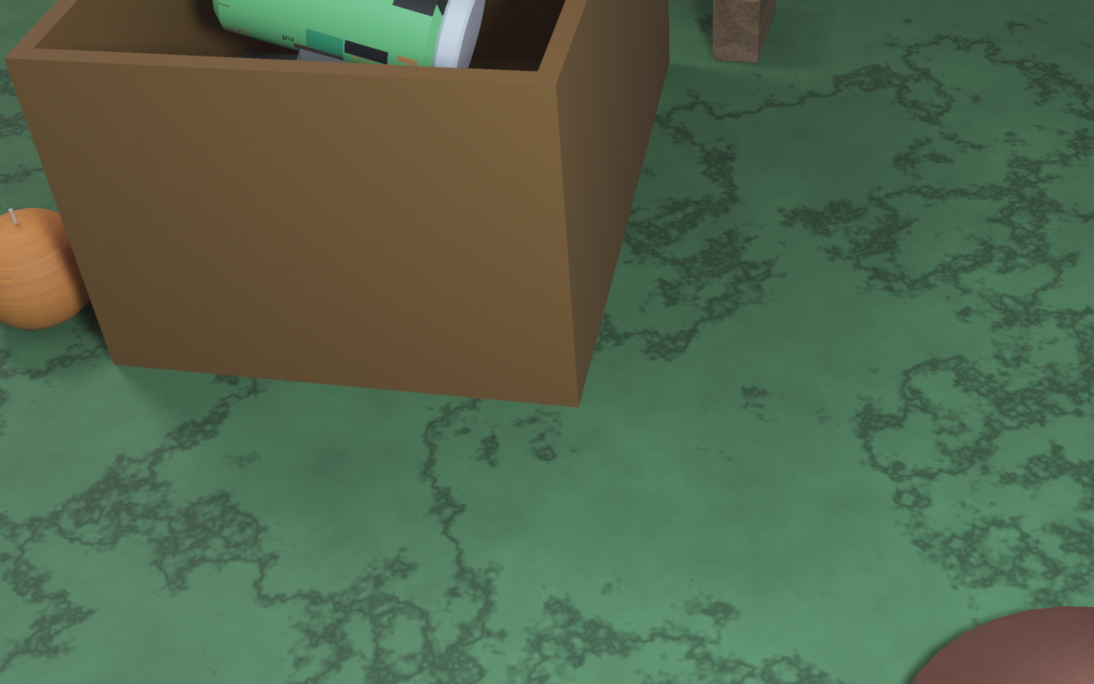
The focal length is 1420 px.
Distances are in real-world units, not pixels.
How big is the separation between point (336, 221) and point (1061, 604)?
43.0 centimetres

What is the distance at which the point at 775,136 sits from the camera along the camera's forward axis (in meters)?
1.046

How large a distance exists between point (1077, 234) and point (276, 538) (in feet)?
1.807

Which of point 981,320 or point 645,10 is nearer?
point 981,320

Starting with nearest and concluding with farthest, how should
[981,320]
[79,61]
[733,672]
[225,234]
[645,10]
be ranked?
[733,672] → [79,61] → [225,234] → [981,320] → [645,10]

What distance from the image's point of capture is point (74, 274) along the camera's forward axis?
901mm

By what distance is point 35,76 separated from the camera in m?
0.761

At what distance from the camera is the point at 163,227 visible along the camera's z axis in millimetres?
814

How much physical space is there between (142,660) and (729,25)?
0.661 meters

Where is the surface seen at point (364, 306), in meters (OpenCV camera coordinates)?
(-0.106, -0.021, 0.824)

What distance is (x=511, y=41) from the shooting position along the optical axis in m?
1.138

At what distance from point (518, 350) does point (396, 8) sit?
0.703 ft

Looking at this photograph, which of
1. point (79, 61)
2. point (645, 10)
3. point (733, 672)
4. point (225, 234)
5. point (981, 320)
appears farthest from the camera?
point (645, 10)

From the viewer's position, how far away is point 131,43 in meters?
0.866

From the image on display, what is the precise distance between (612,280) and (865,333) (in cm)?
16.7

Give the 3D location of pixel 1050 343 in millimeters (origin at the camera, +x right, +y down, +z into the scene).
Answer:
(304, 1, 859)

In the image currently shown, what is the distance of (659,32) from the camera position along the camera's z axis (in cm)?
106.0

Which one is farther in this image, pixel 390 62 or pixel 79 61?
pixel 390 62

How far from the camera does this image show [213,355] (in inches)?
34.52

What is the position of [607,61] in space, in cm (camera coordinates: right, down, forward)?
(3.6, -16.6, 84.2)

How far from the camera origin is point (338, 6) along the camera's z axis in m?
0.841
